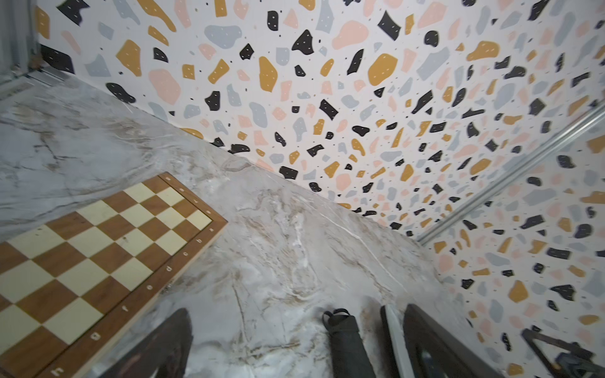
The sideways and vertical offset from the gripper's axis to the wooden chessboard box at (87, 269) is 7.9in left and 2.4in down.
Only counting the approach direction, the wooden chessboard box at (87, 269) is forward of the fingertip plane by 3.4in.
